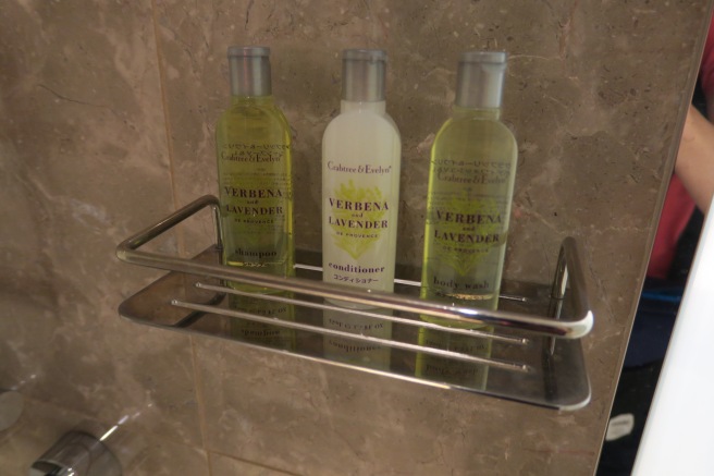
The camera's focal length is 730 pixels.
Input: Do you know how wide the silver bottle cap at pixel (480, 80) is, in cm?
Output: 2 centimetres
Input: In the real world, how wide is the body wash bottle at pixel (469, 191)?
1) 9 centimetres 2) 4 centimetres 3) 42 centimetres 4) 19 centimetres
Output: 2
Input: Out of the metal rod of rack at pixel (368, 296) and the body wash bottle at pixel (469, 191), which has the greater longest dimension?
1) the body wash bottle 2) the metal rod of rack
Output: 2
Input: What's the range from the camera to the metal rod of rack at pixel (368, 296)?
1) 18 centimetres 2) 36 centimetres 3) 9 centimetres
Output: 2
